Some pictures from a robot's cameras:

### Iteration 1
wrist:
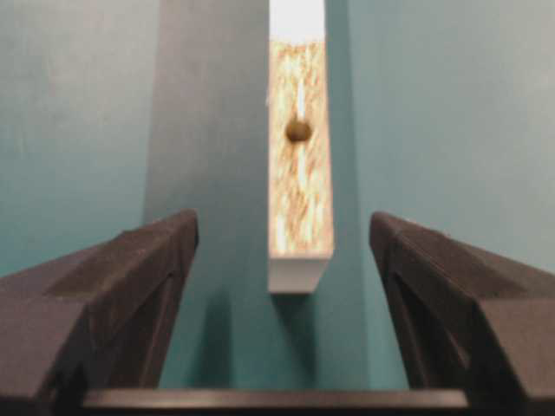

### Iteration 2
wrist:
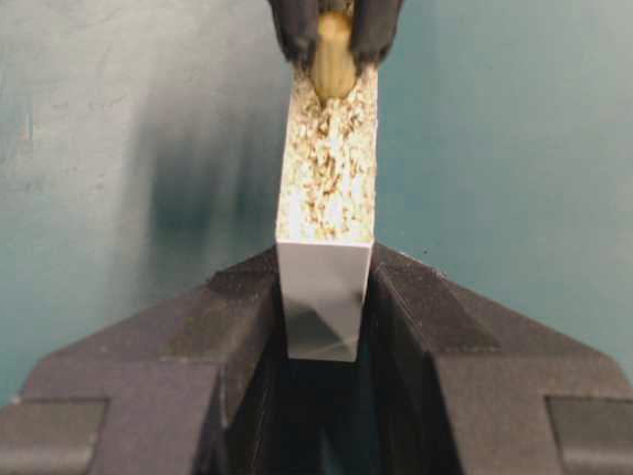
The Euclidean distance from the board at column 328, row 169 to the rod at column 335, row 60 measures eighteen millimetres.
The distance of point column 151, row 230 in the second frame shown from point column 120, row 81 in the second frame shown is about forty-two millimetres.
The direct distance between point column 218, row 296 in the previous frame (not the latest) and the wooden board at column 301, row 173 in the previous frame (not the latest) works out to fifty-five millimetres.
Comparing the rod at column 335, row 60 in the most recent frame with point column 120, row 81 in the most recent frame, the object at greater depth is point column 120, row 81 in the most recent frame.
